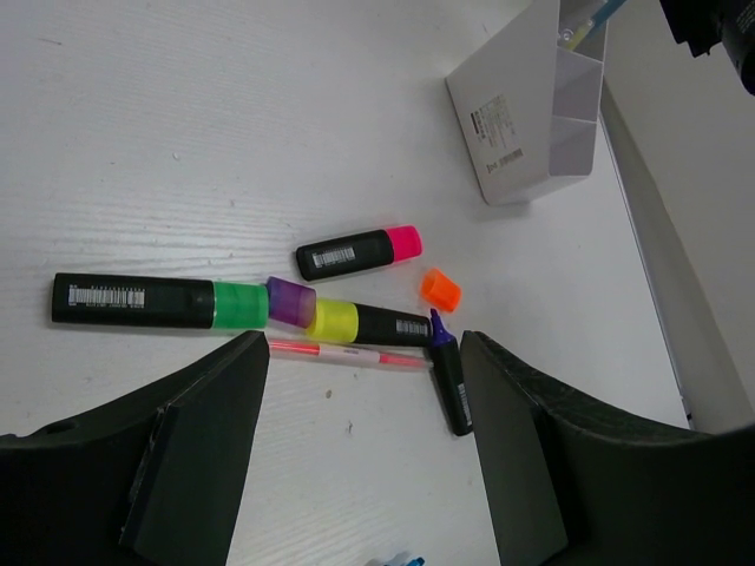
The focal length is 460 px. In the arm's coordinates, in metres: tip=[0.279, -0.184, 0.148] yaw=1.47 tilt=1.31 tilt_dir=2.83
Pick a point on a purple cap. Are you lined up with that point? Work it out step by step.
Purple cap: at (291, 301)
Spot straight below the gripper: (216, 389)
Offset right in the picture ≈ 0.035 m
Offset up in the picture ≈ 0.054 m
Picture right, in the arm's axes = (cos(yaw), sin(yaw)) = (cos(1.47), sin(1.47)) = (0.101, 0.995)
Picture up, in the arm's axes = (-sin(yaw), cos(yaw)) = (-0.995, 0.101)
Move = offset right * picture right + offset up * picture up = 0.035 * (0.101, 0.995) + 0.054 * (-0.995, 0.101) = (-0.050, 0.040) m
Target = tip + move = (0.279, -0.184) + (-0.050, 0.040) = (0.229, -0.144) m
Length of the move = sqrt((-0.050)^2 + 0.040^2) = 0.064 m
Lined up (within 0.02 m)? 0.064 >= 0.02, so no
